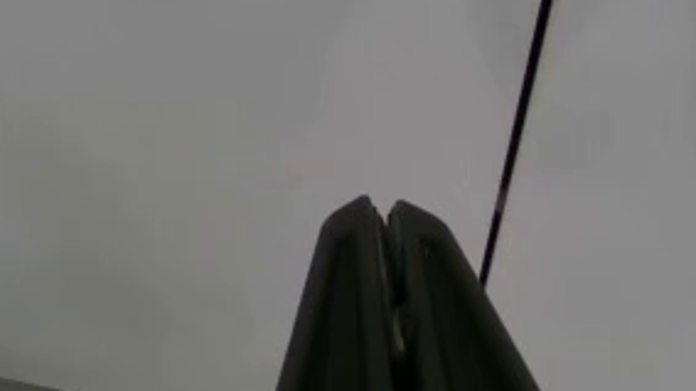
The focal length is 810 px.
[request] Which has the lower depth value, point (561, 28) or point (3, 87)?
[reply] Point (561, 28)
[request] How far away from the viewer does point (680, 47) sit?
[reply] 29.0 centimeters
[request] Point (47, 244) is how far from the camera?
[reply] 48.8 centimeters
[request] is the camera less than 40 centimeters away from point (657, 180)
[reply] Yes
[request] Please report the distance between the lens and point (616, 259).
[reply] 38.1 centimeters
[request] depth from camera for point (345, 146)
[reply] 36.6 centimeters
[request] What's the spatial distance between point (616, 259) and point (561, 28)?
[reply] 13.4 centimeters
